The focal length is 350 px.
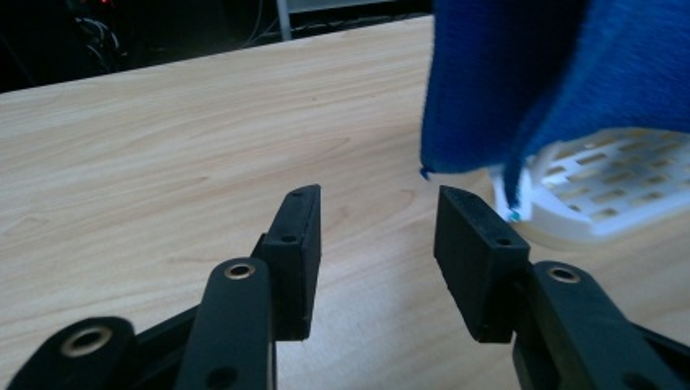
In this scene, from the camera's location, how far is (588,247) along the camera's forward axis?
0.176 metres

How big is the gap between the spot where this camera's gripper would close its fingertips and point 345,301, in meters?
0.069

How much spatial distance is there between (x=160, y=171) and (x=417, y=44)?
0.261 metres

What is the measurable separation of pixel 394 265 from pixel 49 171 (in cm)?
23.7

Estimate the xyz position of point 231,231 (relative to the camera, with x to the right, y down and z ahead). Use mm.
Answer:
(-63, 20, 197)

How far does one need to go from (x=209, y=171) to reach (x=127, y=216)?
54 mm

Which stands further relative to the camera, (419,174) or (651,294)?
(419,174)

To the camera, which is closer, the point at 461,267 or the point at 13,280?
the point at 461,267

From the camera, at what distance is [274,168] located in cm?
23.1

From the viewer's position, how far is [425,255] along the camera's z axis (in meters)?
0.182

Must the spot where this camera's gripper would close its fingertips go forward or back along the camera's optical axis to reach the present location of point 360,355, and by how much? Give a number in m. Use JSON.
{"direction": "forward", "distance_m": 0.036}

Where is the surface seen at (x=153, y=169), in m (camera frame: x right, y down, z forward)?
(-0.127, -0.017, 0.234)

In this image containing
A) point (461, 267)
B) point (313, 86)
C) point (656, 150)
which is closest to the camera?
point (461, 267)

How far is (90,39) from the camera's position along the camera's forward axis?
4.107 feet

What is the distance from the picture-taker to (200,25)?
1.347m

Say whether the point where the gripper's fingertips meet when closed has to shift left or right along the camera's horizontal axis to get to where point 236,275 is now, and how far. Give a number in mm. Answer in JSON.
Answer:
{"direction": "left", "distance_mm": 31}

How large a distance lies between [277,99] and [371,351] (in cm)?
21.0

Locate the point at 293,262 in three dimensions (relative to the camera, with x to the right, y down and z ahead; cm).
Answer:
(-1.1, 1.4, 7.5)

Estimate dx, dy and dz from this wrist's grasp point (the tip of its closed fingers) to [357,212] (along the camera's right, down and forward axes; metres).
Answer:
(-0.003, 0.002, 0.090)

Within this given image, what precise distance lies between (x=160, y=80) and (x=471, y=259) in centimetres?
32.6

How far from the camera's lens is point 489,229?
0.079 metres

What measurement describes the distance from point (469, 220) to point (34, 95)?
38.2 cm

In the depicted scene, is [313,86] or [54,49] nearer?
[313,86]

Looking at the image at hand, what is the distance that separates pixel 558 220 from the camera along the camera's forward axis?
0.168 metres

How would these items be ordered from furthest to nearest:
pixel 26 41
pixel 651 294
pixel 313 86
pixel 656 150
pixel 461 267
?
pixel 26 41, pixel 313 86, pixel 656 150, pixel 651 294, pixel 461 267

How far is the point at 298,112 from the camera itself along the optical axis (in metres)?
0.273

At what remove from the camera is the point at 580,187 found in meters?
0.195
